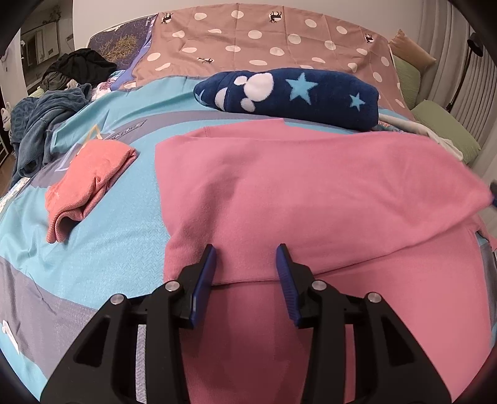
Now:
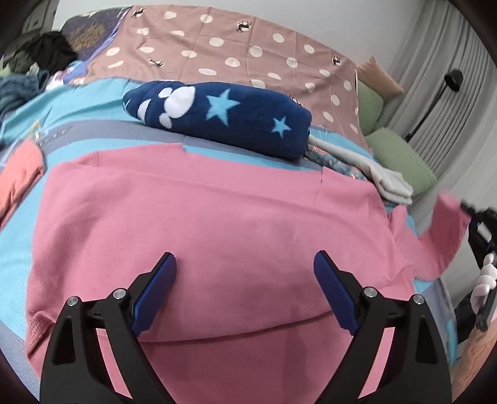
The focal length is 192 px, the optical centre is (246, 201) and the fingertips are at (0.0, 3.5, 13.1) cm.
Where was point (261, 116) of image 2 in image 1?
[338, 93]
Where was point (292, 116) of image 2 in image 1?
[363, 91]
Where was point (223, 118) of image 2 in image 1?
[306, 98]
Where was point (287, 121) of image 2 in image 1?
[361, 97]
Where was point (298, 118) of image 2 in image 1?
[369, 93]
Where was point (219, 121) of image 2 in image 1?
[302, 100]
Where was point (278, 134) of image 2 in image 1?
[355, 108]
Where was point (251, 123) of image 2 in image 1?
[331, 101]
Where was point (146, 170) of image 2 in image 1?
[267, 138]
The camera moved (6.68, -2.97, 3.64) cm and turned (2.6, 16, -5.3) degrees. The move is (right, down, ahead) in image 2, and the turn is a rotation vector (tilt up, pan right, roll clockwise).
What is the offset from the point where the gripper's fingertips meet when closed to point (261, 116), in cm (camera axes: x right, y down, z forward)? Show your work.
In image 1: (338, 93)
Lens distortion: too large to triangulate
Depth ≈ 24.4 cm
Right of the camera ≈ 2.1 cm
Down from the camera ≈ -11.8 cm
From the fingertips = (right, down, depth) − fingertips = (2.1, -11.8, 24.4) − (0.0, 3.5, 13.1) = (2.1, -15.3, 11.3) cm
Between the fingers? no
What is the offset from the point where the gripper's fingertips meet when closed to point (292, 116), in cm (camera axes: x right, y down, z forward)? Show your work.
In image 1: (363, 91)
Lens distortion: too large to triangulate
Depth ≈ 23.7 cm
Right of the camera ≈ 6.3 cm
Down from the camera ≈ -11.7 cm
From the fingertips = (right, down, depth) − fingertips = (6.3, -11.7, 23.7) − (0.0, 3.5, 13.1) = (6.3, -15.2, 10.6) cm
Between the fingers? no
